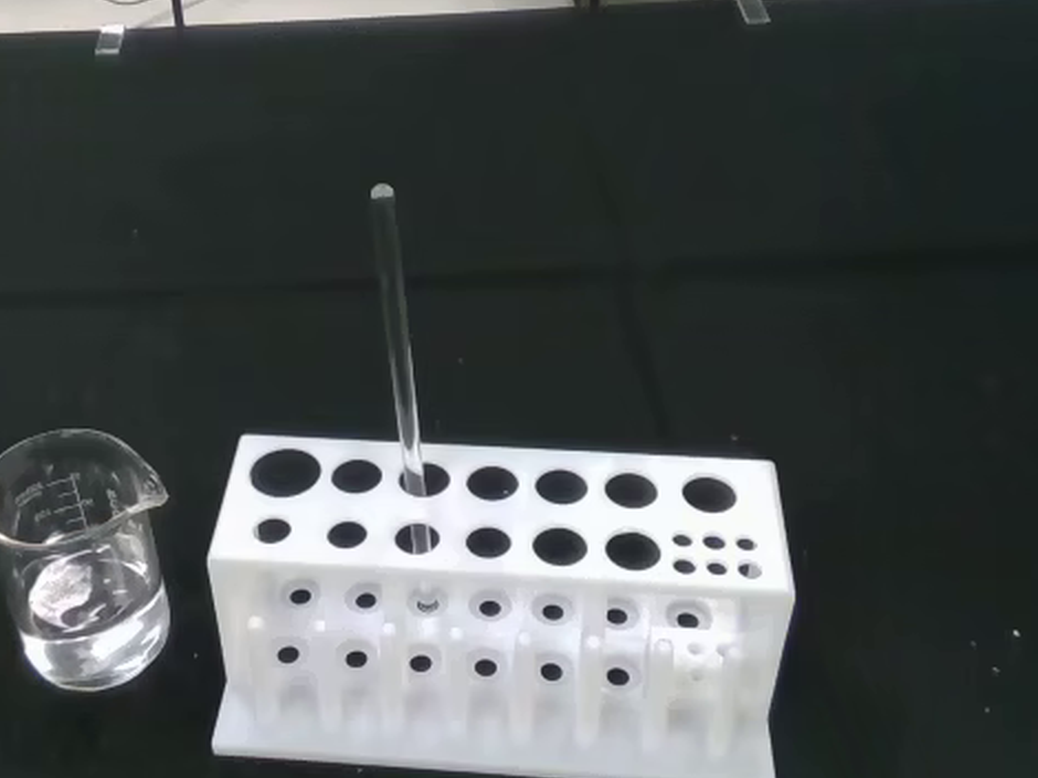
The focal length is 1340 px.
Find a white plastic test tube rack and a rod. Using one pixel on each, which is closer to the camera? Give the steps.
White plastic test tube rack: at (588, 624), depth ≈ 53.2 cm
Rod: at (383, 197), depth ≈ 43.7 cm
Comparison: 43.7 < 53.2
Answer: rod
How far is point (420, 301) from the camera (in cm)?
78.6
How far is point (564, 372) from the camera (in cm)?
73.8
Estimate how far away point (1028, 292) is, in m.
0.781
